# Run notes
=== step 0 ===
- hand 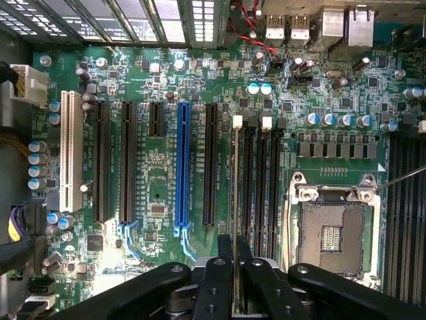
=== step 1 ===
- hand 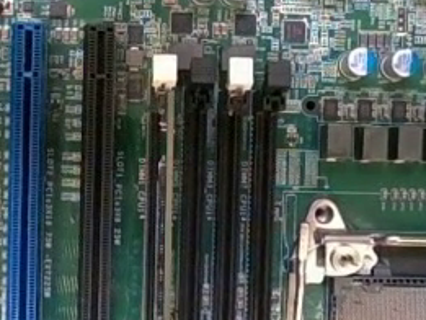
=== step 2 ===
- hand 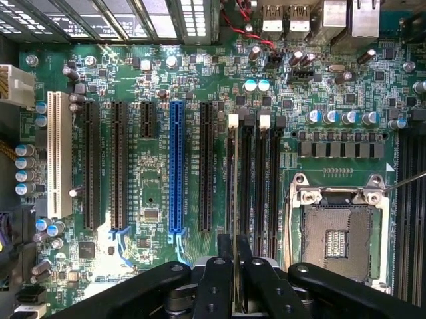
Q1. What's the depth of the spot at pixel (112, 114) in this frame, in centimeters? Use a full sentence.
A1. Relative to the camera, the spot at pixel (112, 114) sits at a depth of 17.8 centimeters.

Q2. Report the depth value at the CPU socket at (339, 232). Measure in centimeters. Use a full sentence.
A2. From the lens, the CPU socket at (339, 232) is about 18.8 centimeters away.

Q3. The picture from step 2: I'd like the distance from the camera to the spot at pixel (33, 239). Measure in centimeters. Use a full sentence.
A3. From the lens, the spot at pixel (33, 239) is about 17.6 centimeters away.

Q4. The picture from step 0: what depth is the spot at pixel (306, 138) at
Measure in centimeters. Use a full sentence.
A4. The spot at pixel (306, 138) has a depth from the camera of 20.0 centimeters.

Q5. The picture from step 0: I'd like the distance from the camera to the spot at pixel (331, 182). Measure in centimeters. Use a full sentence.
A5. From the lens, the spot at pixel (331, 182) is about 20.1 centimeters away.

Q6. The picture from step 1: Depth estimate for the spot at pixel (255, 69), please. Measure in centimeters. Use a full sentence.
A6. The spot at pixel (255, 69) has a depth from the camera of 19.4 centimeters.

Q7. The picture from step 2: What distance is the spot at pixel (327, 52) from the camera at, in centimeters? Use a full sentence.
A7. The depth of the spot at pixel (327, 52) is 18.6 centimeters.

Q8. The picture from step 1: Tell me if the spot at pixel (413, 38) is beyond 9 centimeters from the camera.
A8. Yes

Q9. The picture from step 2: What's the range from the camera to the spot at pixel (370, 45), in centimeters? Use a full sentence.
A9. The spot at pixel (370, 45) lies at roughly 18.5 centimeters from the camera.

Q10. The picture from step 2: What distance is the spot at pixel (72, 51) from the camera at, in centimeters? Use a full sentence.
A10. From the lens, the spot at pixel (72, 51) is about 18.6 centimeters away.

